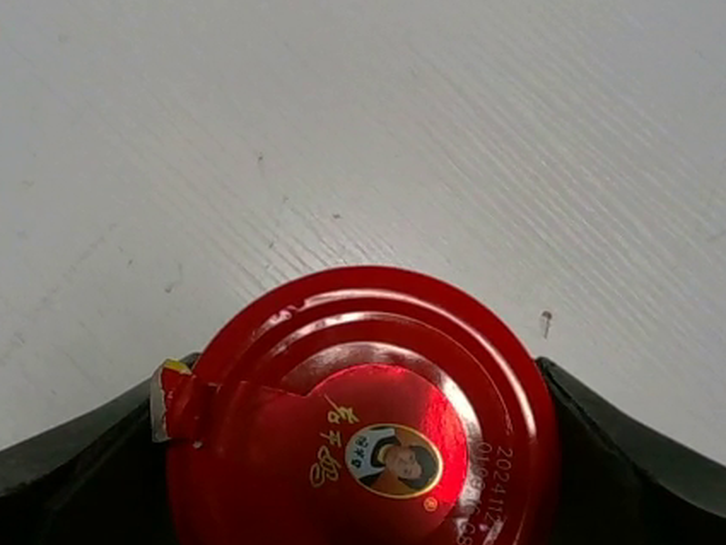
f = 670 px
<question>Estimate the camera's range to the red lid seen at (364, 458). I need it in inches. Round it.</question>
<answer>4 inches</answer>
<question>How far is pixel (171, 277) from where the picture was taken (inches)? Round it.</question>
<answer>10 inches</answer>
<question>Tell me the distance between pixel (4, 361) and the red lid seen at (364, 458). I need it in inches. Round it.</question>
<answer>7 inches</answer>
